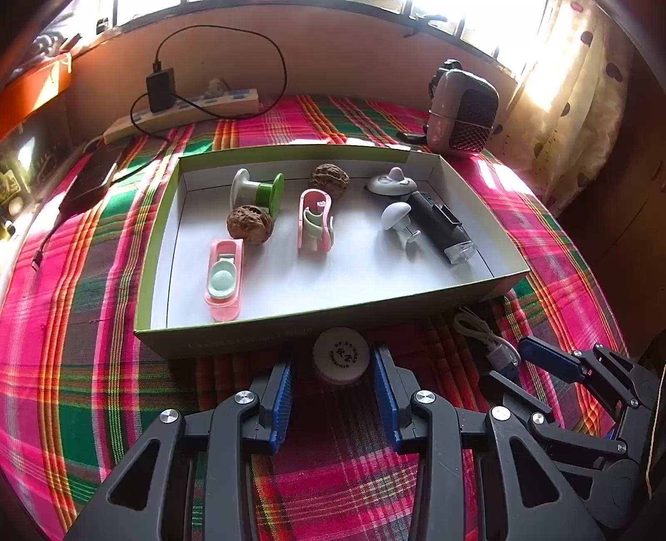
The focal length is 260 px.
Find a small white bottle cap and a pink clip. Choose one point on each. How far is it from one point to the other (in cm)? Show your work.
Small white bottle cap: at (341, 353), depth ≈ 11.3 cm
Pink clip: at (225, 261), depth ≈ 12.3 cm
Gap across the image ≈ 7.3 cm
Depth gap = 12.3 − 11.3 = 1.0 cm
Distance = √(gap across the image² + depth gap²) = √(7.3² + 1.0²) = 7.4 cm
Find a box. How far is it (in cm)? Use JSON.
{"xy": [366, 282], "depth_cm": 15.9}
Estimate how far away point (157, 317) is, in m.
0.108
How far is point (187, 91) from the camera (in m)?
0.309
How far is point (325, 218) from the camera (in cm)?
16.0
